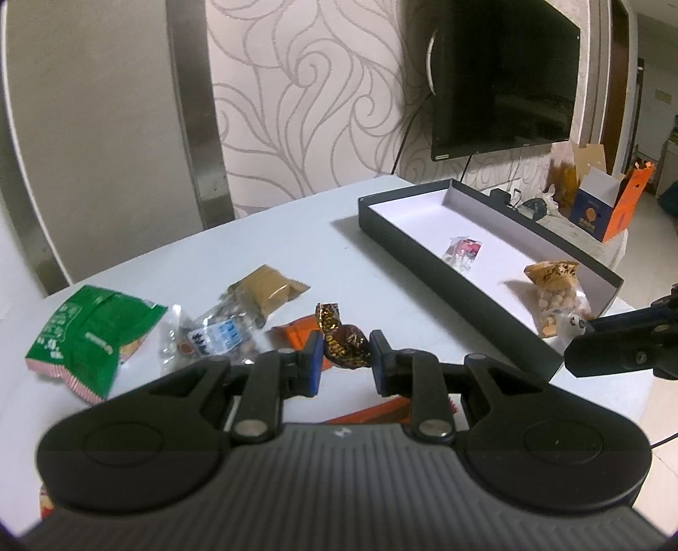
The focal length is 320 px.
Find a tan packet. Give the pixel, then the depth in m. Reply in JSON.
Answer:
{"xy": [267, 290], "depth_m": 0.285}

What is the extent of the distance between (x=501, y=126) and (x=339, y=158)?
0.499 meters

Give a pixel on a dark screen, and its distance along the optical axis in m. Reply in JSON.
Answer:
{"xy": [504, 76], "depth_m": 0.667}

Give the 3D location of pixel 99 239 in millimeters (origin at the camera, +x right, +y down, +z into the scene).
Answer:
(-402, -35, 404)

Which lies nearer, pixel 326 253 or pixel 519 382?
pixel 519 382

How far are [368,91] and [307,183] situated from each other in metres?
0.241

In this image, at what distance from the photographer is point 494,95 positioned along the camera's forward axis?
0.680 meters

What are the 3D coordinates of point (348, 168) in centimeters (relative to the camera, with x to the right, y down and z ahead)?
(1.0, -20.3, 67.4)

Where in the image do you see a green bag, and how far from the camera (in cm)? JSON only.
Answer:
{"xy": [91, 335], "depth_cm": 19.1}

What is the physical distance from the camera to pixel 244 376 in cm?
9.4

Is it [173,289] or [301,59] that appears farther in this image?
[301,59]

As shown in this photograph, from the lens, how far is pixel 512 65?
2.156ft

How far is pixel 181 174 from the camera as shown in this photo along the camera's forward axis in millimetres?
440

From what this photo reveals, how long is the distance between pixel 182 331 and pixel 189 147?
314mm

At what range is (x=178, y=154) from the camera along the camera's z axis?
422mm

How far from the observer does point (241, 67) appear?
445 mm

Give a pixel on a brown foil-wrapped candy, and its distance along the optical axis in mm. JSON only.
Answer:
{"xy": [342, 346], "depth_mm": 153}

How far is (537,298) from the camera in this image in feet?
0.953

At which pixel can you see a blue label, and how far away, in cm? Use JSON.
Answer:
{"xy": [212, 339], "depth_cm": 23.7}

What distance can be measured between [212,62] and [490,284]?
1.730 ft

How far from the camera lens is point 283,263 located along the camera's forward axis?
363mm

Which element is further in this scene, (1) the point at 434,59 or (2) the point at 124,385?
(1) the point at 434,59

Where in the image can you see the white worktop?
[263,263]
